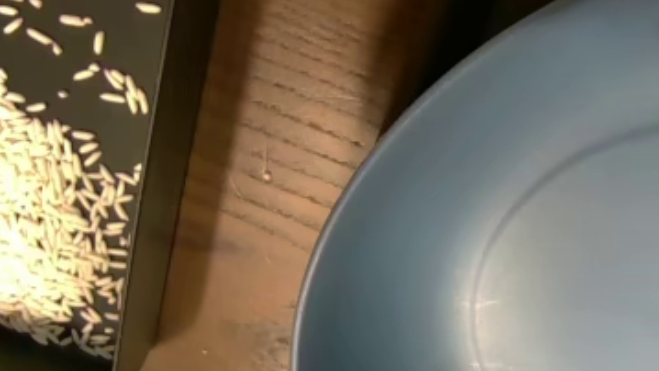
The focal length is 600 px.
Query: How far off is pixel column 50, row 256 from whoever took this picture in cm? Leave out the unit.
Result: 20.1
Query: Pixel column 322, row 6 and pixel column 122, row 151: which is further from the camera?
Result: pixel column 122, row 151
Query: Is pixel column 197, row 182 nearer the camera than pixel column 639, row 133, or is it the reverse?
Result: pixel column 639, row 133
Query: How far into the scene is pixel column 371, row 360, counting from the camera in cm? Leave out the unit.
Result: 16.2
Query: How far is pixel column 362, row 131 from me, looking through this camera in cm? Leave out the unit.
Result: 16.7
